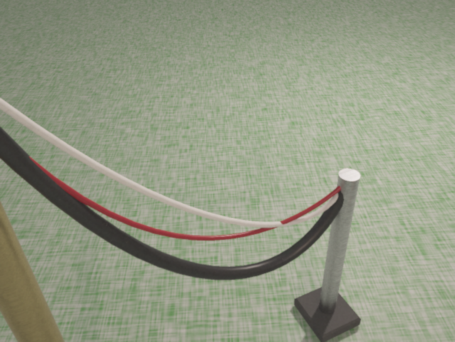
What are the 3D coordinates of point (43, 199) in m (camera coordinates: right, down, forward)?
(-0.313, 0.048, 0.704)

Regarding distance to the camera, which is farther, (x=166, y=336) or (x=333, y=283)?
(x=166, y=336)

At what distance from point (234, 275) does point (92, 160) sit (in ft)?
0.586

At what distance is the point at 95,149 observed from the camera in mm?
829

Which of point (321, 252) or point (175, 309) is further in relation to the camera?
point (321, 252)

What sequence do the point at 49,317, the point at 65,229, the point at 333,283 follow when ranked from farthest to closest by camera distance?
the point at 65,229, the point at 333,283, the point at 49,317

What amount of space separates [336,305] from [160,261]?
0.265 metres

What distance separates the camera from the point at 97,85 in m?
1.090

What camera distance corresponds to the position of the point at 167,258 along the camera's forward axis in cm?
32.9

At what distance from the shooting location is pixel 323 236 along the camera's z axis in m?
0.609

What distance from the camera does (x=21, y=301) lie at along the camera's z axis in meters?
0.277

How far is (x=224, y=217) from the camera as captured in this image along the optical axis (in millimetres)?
336

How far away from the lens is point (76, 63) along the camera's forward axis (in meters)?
1.229

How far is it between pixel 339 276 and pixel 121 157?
50.2 centimetres

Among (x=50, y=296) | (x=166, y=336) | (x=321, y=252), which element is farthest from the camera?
(x=321, y=252)

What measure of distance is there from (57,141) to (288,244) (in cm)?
42.0

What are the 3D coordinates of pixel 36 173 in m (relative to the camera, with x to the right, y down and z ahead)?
(-0.112, 0.001, 0.243)

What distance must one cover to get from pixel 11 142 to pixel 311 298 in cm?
39.1

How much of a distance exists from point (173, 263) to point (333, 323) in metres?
0.238

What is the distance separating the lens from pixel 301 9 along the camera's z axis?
162.3 cm

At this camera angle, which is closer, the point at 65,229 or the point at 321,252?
the point at 321,252

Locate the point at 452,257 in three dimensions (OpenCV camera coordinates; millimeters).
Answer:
(309, 119, 567)

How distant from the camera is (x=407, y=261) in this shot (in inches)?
22.19
